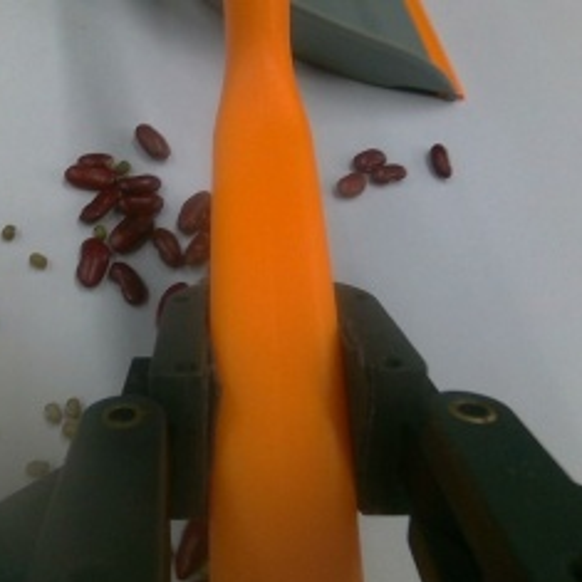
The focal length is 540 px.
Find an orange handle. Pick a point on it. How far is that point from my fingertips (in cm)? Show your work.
Where the fingertips would meet: pixel (262, 327), depth ~ 11.2 cm
Orange handle: pixel (283, 531), depth ~ 7.2 cm
Forward = object depth - fingertip depth = 7.2 - 11.2 = -4.0 cm
Right of the fingertips ~ 0.0 cm
Down from the fingertips ~ 2.5 cm
Distance = sqrt(forward**2 + right**2 + down**2) = sqrt((-4.0)**2 + 0.0**2 + 2.5**2) = 4.7 cm
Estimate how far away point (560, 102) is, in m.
0.266
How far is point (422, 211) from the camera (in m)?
0.207
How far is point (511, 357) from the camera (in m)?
0.182
